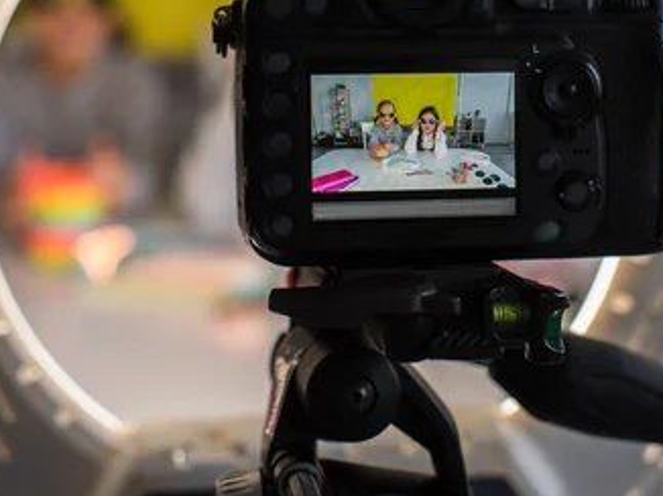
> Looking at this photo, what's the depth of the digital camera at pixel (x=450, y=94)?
roughly 64.2 centimetres
